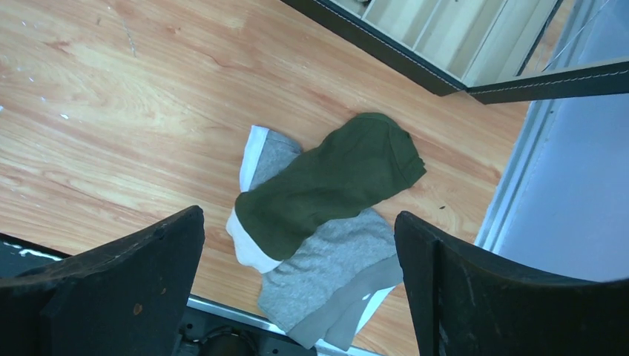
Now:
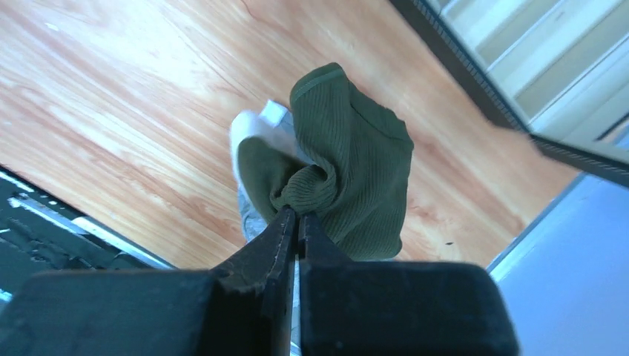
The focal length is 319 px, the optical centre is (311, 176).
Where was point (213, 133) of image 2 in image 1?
[211, 166]
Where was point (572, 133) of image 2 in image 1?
[497, 78]
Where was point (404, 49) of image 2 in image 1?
[347, 57]
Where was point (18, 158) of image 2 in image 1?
[51, 234]
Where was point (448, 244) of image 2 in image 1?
[441, 208]
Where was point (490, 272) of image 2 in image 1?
[490, 226]
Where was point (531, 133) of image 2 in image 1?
[466, 88]
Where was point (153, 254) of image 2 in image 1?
hidden
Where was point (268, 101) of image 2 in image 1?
[250, 127]
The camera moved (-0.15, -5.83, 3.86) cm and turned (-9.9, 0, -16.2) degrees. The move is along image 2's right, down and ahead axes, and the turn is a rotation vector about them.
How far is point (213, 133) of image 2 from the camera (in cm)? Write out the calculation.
In image 1: (211, 166)
Lens distortion: small
Without the rotation = (211, 166) rotated by (9.9, 0, 16.2) degrees = (223, 82)
Disparity in y = 82 − 133 = -51 px
Pixels from centre = 82 − 176 = -94 px
Depth = (focal length × move down − pixels from centre × move ahead) ÷ disparity = (319 × (-5.83) − (-94) × 3.86) ÷ (-51) = (-1859.77 − (-362.84)) ÷ (-51) = -1496.93 ÷ (-51) = 29.4 cm
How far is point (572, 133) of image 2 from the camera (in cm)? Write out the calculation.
In image 1: (497, 78)
Lens distortion: small
Without the rotation = (497, 78) rotated by (9.9, 0, 16.2) degrees = (536, 76)
Disparity in y = 76 − 133 = -57 px
Pixels from centre = 76 − 176 = -100 px
Depth = (focal length × move down − pixels from centre × move ahead) ÷ disparity = (319 × (-5.83) − (-100) × 3.86) ÷ (-57) = (-1859.77 − (-386)) ÷ (-57) = -1473.77 ÷ (-57) = 25.9 cm
